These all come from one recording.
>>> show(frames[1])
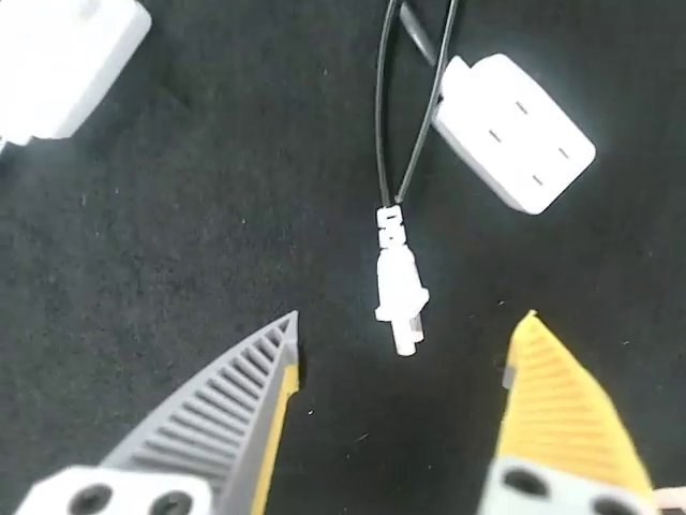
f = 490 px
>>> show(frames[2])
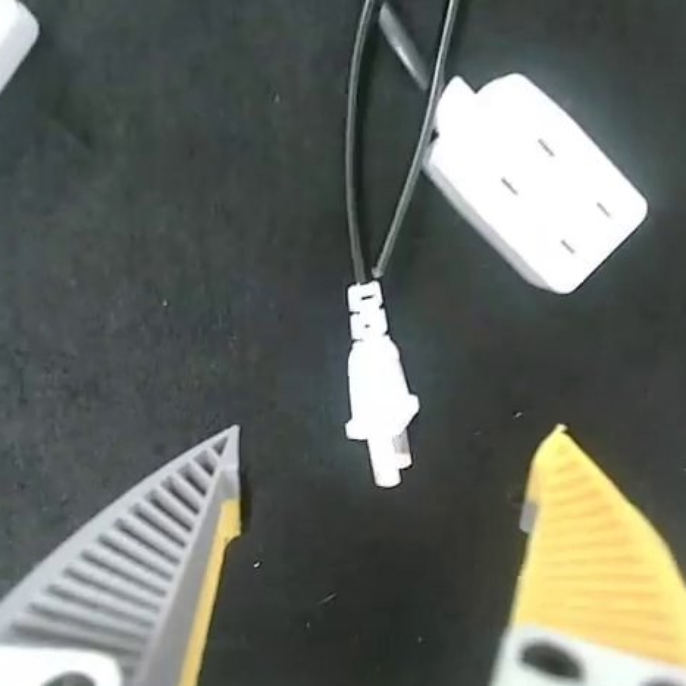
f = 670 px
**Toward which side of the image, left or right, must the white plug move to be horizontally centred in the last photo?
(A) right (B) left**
(B) left

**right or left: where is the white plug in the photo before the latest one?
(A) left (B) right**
(B) right

